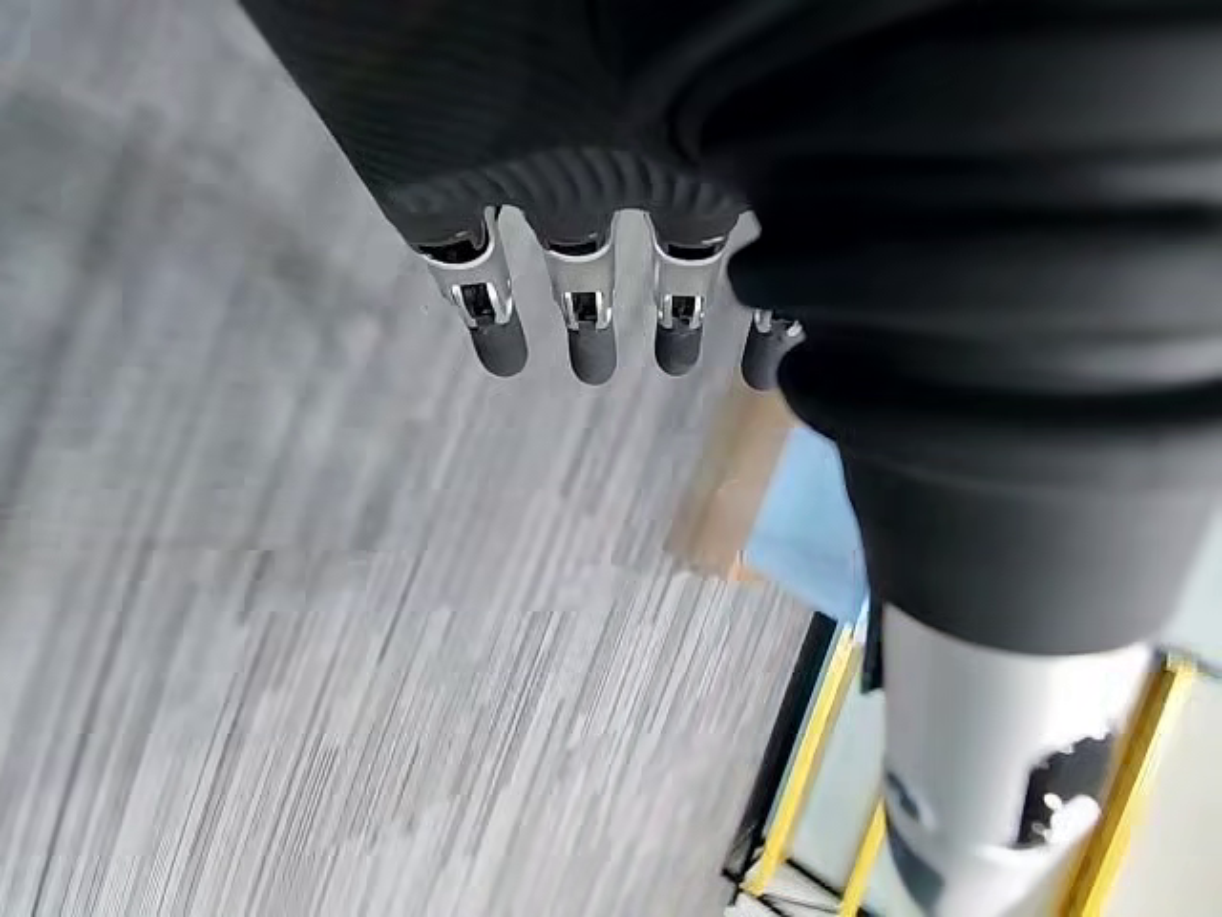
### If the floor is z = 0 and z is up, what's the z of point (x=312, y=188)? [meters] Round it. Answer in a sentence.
Its height is 0.00 m.

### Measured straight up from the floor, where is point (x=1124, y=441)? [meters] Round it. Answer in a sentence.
Its height is 0.57 m.

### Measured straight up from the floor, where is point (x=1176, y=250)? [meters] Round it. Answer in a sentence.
Its height is 0.57 m.

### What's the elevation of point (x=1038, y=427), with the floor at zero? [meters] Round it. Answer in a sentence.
It's 0.57 m up.

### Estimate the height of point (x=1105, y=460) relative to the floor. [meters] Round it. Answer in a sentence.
It's 0.57 m up.

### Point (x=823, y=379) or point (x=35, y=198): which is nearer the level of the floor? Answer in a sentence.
Point (x=35, y=198) is lower.

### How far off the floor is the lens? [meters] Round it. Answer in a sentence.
The camera is at 0.57 m.

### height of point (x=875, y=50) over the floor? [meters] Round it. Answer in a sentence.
It's 0.55 m up.

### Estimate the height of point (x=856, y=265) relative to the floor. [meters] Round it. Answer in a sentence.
Its height is 0.55 m.

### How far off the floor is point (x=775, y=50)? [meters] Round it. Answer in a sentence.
Its height is 0.54 m.

